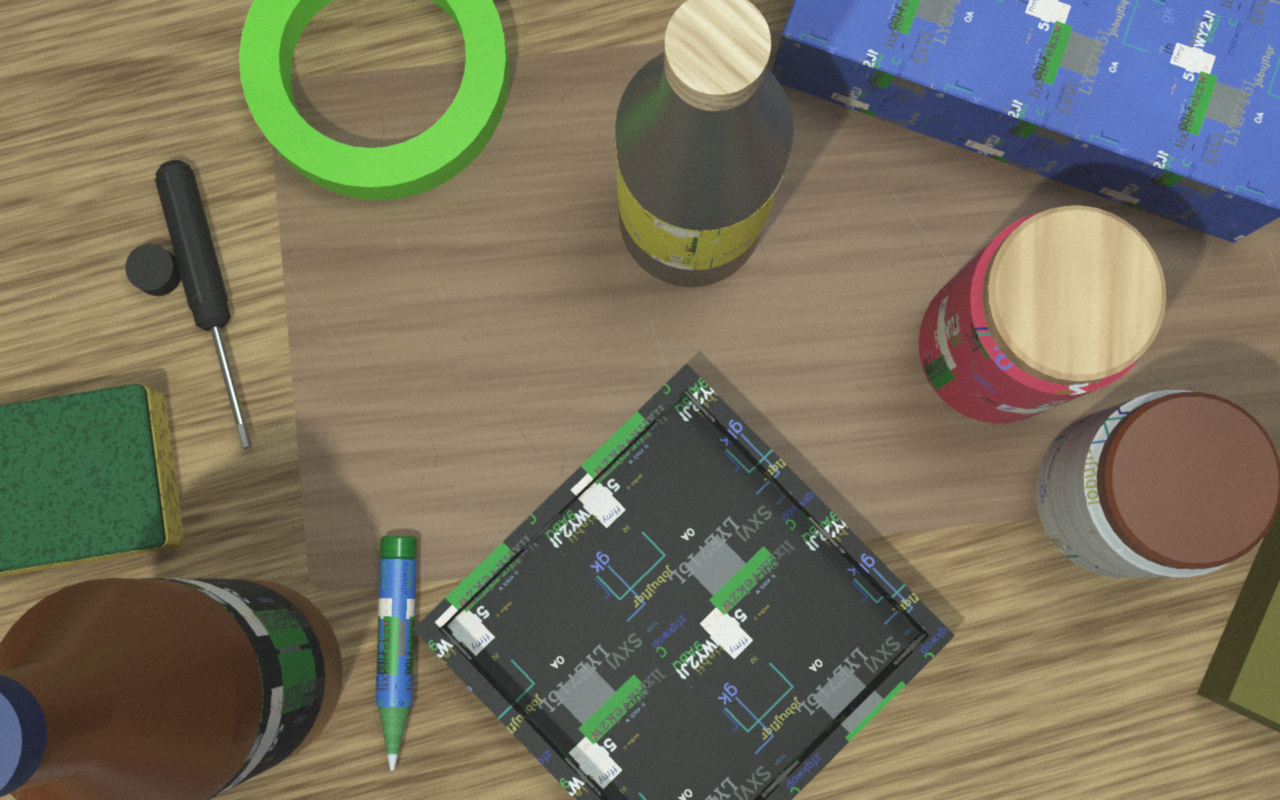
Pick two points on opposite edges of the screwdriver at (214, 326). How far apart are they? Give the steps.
True span ~ 12.2 cm
Edges: (170, 160), (247, 448)
Span in the image = sqrt((247 - 170)**2 + (448 - 160)**2) = 298 px
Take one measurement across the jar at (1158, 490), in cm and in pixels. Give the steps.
True span ~ 6.7 cm
Edges: (1158, 391), (1158, 576)
Span in the image = 576 - 391 = 185 px
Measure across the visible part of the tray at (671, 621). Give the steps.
True span ~ 14.9 cm
Edges: (549, 496), (818, 772)
Span in the image = sqrt((818 - 549)**2 + (772 - 496)**2) = 385 px
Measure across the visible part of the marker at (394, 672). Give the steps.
True span ~ 9.2 cm
Edges: (392, 769), (399, 536)
Span in the image = sqrt((399 - 392)**2 + (769 - 536)**2) = 233 px
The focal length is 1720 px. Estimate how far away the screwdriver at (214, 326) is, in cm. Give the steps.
Distance from the camera = focal length * true span / span in the image = 1720 * 12.2 / 298 = 70.4 cm
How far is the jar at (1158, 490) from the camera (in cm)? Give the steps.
Distance from the camera = focal length * true span / span in the image = 1720 * 6.7 / 185 = 62.3 cm
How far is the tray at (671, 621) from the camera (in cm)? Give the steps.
Distance from the camera = focal length * true span / span in the image = 1720 * 14.9 / 385 = 66.6 cm
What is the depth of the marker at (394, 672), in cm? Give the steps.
Distance from the camera = focal length * true span / span in the image = 1720 * 9.2 / 233 = 67.9 cm
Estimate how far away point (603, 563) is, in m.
0.696
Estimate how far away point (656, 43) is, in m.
0.722
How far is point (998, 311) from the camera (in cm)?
57.4
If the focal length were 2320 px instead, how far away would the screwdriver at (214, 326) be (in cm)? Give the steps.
Distance from the camera = focal length * true span / span in the image = 2320 * 12.2 / 298 = 95.0 cm
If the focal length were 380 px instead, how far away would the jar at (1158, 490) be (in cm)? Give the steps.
Distance from the camera = focal length * true span / span in the image = 380 * 6.7 / 185 = 13.8 cm
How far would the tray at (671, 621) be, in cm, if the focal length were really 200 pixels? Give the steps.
Distance from the camera = focal length * true span / span in the image = 200 * 14.9 / 385 = 7.7 cm
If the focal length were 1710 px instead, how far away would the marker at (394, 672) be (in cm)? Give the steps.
Distance from the camera = focal length * true span / span in the image = 1710 * 9.2 / 233 = 67.5 cm
